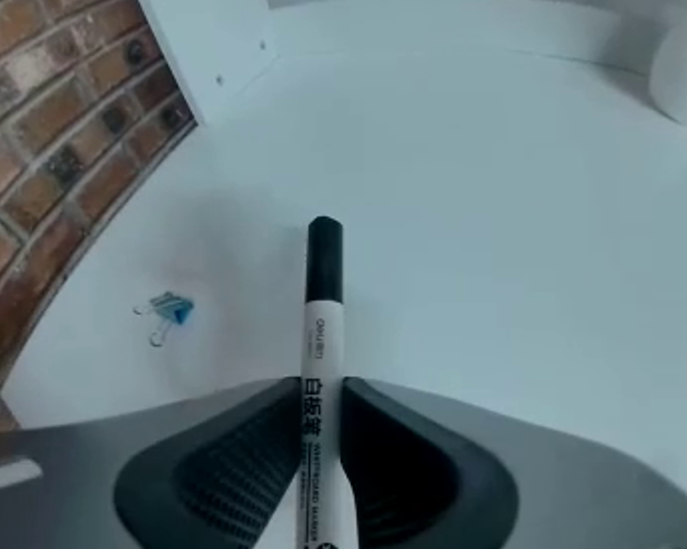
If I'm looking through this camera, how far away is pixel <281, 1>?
41.3 cm
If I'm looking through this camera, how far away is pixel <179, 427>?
7.0 cm
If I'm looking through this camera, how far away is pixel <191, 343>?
17.4 cm
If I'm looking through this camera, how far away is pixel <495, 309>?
15.7 cm
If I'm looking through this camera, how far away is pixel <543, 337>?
14.5 cm
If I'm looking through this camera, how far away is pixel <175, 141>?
44.2 cm
